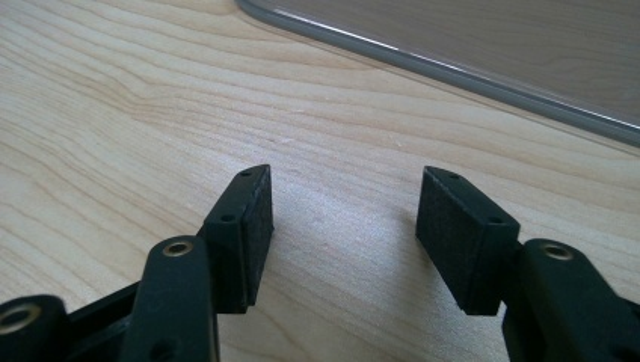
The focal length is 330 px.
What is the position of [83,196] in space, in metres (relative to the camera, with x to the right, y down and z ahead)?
(-0.082, 0.006, 0.113)

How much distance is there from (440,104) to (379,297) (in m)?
0.082

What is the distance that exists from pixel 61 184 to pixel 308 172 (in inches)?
3.46

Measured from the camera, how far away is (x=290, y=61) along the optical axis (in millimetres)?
147

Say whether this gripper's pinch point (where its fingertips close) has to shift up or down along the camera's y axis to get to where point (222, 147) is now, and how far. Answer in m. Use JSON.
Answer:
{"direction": "up", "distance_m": 0.019}

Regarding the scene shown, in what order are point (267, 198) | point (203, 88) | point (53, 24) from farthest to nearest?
point (53, 24), point (203, 88), point (267, 198)

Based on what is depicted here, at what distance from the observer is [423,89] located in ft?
0.456

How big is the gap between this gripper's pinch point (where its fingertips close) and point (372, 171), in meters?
0.016

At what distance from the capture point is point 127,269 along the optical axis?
10.1 cm

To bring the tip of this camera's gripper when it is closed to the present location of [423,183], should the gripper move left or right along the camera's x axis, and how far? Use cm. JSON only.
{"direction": "right", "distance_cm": 2.0}

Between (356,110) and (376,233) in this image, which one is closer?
(376,233)

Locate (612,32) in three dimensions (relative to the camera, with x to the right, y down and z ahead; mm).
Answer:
(139, -71, 155)

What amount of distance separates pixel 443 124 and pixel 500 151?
23 millimetres

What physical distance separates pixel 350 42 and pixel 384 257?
0.328 ft

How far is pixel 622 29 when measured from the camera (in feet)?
0.514

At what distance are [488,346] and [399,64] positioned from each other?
11.3 cm

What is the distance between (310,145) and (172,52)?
0.272 feet

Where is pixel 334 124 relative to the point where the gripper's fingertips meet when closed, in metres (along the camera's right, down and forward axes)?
(-0.003, -0.029, 0.017)

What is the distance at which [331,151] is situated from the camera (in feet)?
0.404

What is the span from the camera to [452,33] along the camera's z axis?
6.07 inches

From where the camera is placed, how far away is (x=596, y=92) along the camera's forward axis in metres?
0.136

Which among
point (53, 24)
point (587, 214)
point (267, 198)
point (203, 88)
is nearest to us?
point (267, 198)

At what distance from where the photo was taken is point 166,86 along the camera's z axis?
139 mm

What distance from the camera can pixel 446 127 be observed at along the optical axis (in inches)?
5.07

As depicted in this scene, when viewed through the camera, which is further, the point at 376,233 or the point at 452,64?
the point at 452,64

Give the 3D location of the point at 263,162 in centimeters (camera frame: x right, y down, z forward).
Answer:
(-2.1, -0.7, 12.1)

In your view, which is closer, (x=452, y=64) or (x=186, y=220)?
(x=186, y=220)
